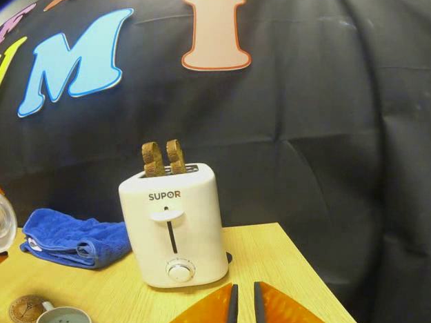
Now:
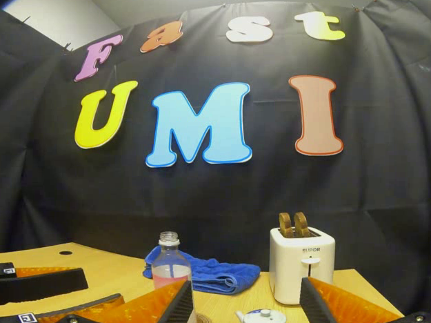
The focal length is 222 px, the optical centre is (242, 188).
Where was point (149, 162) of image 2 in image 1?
[21, 112]
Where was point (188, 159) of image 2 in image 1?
[54, 98]
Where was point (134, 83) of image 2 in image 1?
[24, 39]
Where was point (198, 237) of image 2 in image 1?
[76, 192]
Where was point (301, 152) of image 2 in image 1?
[188, 68]
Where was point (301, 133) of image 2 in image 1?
[190, 47]
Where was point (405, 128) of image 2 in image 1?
[337, 39]
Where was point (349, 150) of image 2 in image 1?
[260, 65]
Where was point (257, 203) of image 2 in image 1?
[134, 140]
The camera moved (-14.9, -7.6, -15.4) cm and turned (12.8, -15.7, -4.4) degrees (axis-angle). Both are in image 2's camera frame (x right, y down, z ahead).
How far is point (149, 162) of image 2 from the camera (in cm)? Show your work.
In image 1: (21, 112)
Lens distortion: too large to triangulate
Depth: about 66.0 cm
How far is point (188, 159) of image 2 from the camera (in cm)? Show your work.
In image 1: (54, 98)
Lens distortion: too large to triangulate
Depth: about 64.7 cm
